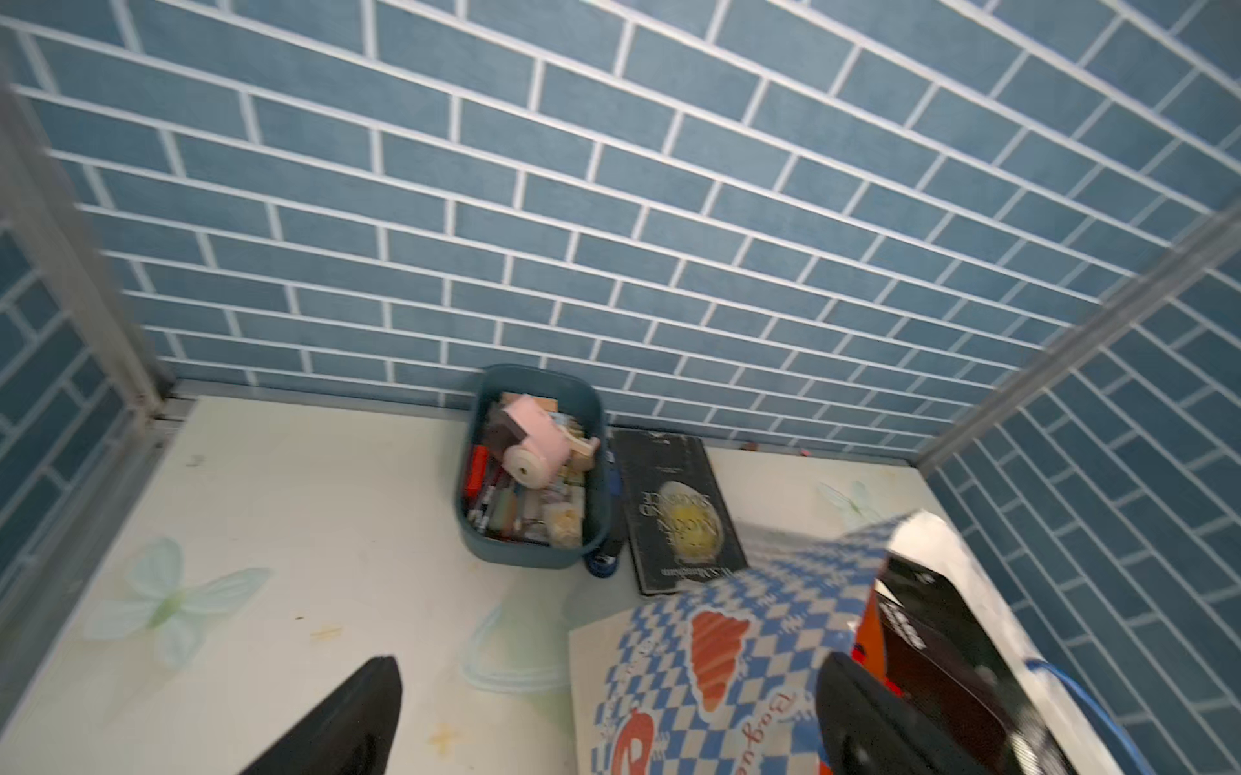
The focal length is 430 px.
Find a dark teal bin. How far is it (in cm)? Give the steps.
Position in the image: (506, 378)
Edges: (527, 565), (548, 370)
Size in pixels = √((548 - 527)² + (565 - 370)²) = 196 px
Actual size ≈ 24.0 cm
Distance from the camera = focal length × actual size / size in pixels = 430 × 24.0 / 196 = 52.7 cm
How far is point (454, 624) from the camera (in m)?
0.426
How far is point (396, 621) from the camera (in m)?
0.413
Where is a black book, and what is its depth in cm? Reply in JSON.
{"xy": [682, 537], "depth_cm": 54.0}
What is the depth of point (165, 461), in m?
0.441
